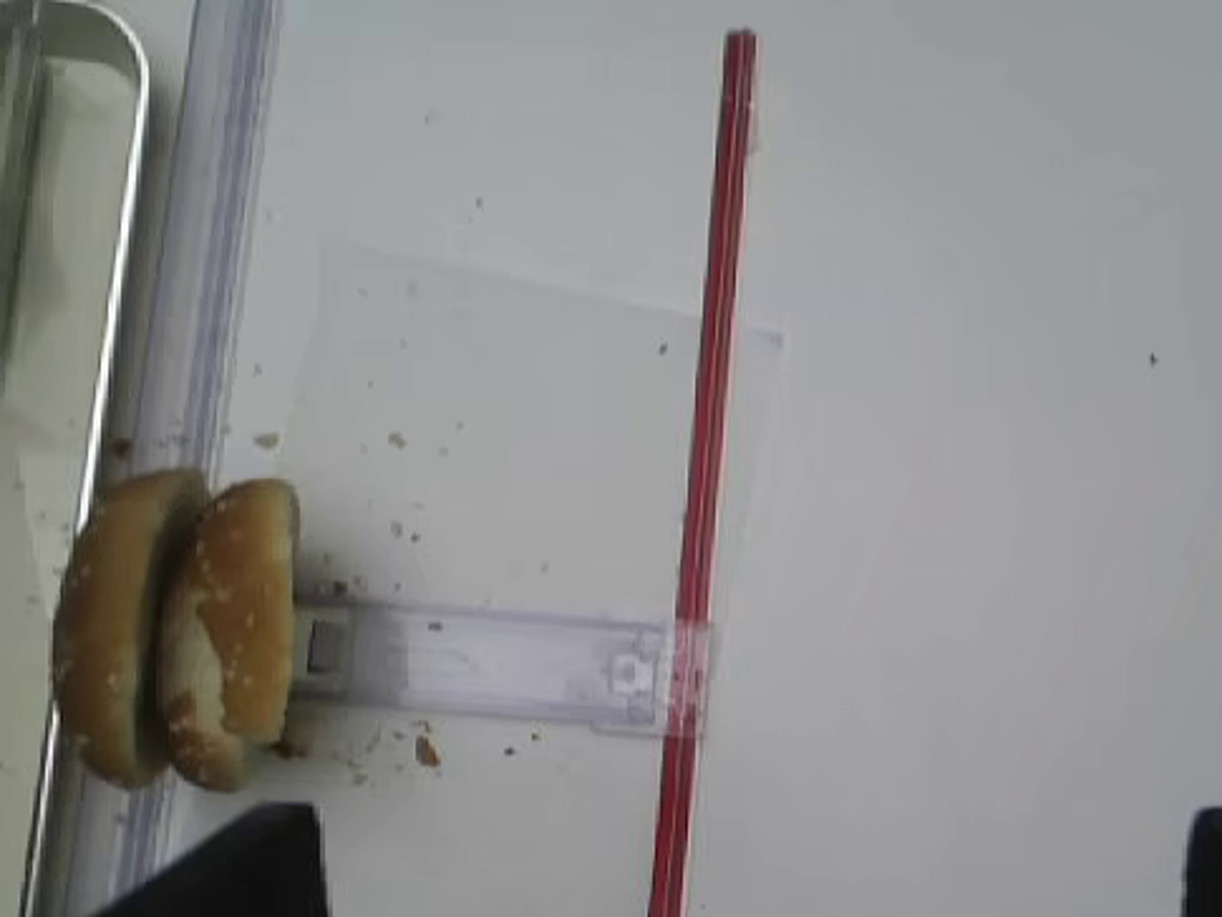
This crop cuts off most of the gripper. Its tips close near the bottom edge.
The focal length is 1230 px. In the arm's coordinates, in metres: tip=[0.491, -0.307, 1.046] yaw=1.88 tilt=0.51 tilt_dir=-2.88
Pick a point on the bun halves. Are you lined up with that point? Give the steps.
Bun halves: pixel (177, 631)
Going straight down, the gripper lands at: (725, 772)
Gap right in the image ≈ -0.142 m
Gap up in the image ≈ 0.039 m
Image right, in the arm's axes = (cos(yaw), sin(yaw)) = (cos(1.88), sin(1.88)) = (-0.304, 0.953)
Image up, in the arm's axes = (-sin(yaw), cos(yaw)) = (-0.953, -0.304)
Move = gap right × image right + gap up × image up = -0.142 × (-0.304, 0.953) + 0.039 × (-0.953, -0.304) = (0.006, -0.147) m
Goal = tip + move = (0.491, -0.307) + (0.006, -0.147) = (0.497, -0.454) m
Length of the move = √(0.006² + (-0.147)²) = 0.147 m
Lined up (within 0.02 m)? 0.147 ≥ 0.02, so no
